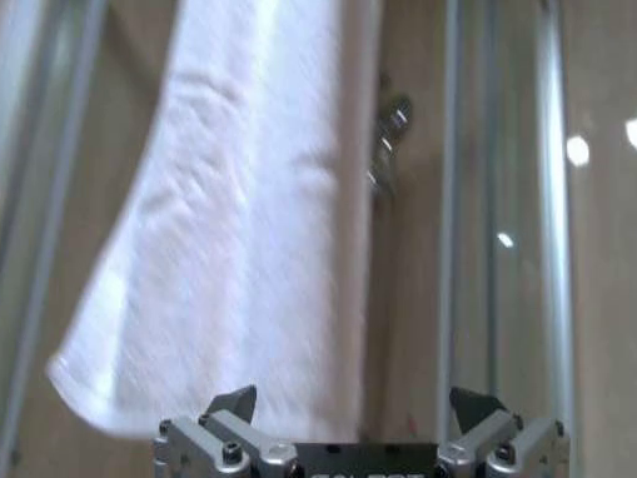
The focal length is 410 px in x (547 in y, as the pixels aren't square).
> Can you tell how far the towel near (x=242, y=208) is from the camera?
Around 31 centimeters.
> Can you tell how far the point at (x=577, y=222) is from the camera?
Around 77 centimeters.
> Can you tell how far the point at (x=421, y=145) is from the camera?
Around 105 centimeters.
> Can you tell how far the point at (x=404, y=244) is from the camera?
Around 105 centimeters.
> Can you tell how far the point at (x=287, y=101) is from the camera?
Around 31 centimeters.
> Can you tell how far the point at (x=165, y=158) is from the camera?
Around 33 centimeters.
